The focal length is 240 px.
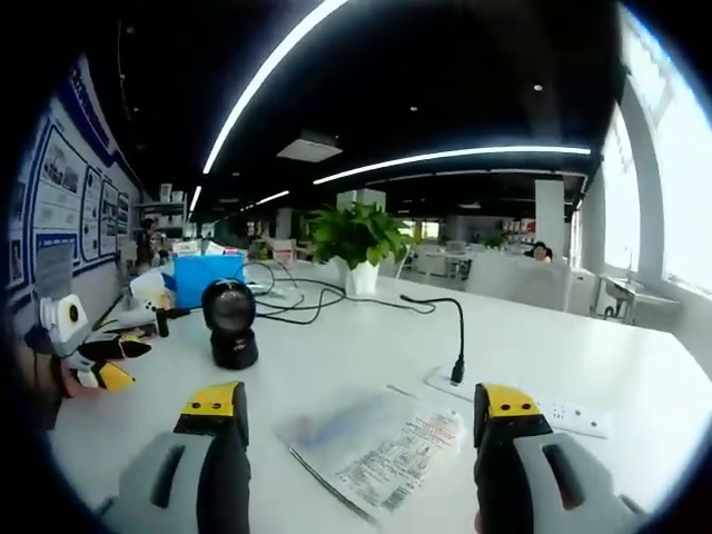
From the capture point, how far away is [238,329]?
1.034ft

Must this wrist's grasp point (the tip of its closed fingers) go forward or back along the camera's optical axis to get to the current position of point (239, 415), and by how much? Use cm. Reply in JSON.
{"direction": "back", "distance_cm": 5.3}

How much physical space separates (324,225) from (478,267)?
66.7 centimetres

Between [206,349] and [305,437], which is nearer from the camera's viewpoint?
[305,437]

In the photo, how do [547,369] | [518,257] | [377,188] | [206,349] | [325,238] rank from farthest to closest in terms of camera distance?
[377,188] > [518,257] > [325,238] > [206,349] > [547,369]

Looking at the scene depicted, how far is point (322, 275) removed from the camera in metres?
1.131

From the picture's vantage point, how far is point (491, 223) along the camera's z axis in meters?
4.731

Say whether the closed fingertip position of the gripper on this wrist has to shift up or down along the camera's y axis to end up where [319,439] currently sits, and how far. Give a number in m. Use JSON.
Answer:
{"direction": "down", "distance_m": 0.112}

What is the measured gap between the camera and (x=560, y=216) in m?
3.603

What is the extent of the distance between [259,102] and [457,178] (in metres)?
4.326

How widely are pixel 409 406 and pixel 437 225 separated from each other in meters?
5.305

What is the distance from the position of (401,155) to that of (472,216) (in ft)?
7.041

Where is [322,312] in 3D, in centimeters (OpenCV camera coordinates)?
(-12.7, 10.0, 61.2)

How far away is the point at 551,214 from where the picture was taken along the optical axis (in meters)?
3.709

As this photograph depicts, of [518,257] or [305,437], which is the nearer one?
[305,437]

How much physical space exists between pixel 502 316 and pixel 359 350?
0.442 m

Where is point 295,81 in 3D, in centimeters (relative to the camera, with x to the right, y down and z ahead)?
(-88.7, -228.5, 199.0)

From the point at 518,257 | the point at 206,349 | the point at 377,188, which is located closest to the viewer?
the point at 206,349

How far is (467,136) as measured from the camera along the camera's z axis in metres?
3.011

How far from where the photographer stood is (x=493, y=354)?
0.387 metres

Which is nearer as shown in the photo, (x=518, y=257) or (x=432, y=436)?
(x=432, y=436)

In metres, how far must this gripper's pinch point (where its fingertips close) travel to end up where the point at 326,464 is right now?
0.133

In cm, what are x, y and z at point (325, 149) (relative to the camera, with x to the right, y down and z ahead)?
(-78.3, -218.2, 366.1)

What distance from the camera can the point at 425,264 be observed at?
14.163ft

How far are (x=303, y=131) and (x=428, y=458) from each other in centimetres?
408.1

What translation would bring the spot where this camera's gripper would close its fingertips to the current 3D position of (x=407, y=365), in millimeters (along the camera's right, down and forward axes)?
(51, 95, 238)

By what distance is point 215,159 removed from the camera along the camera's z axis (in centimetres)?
368.9
